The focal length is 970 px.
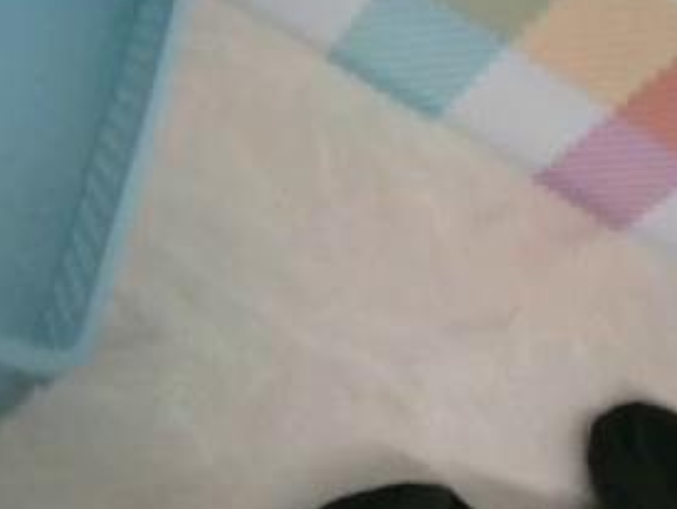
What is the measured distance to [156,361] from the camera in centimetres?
46.7

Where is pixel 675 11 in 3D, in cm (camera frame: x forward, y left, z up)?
(56.9, -19.9, 14.3)

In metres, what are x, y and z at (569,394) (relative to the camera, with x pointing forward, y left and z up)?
(0.603, -0.147, -0.089)

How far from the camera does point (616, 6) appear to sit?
0.574 metres

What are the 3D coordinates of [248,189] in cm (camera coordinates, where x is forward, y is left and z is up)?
(54.9, 4.9, 3.5)

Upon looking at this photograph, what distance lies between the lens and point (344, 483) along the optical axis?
1.600 feet

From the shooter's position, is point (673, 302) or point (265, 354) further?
point (673, 302)

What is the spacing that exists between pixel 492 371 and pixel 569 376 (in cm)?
6.4

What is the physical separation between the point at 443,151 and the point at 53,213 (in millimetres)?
276

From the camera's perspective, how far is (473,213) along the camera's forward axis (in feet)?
2.088

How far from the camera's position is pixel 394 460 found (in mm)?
509

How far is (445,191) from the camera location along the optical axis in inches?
24.96

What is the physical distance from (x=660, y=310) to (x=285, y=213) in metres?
0.308

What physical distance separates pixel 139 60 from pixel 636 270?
39.4 centimetres

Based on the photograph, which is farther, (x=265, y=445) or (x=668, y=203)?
(x=668, y=203)

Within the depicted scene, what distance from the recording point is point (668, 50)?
0.592 m

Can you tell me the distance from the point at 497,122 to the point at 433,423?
0.747 ft

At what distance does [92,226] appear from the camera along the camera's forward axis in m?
0.425

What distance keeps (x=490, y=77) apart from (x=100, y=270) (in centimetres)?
33.7

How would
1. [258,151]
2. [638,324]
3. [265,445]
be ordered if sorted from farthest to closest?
[638,324] > [258,151] > [265,445]

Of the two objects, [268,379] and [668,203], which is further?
[668,203]

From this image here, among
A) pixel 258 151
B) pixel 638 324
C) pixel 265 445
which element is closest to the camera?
pixel 265 445

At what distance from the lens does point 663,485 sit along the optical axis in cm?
56.0
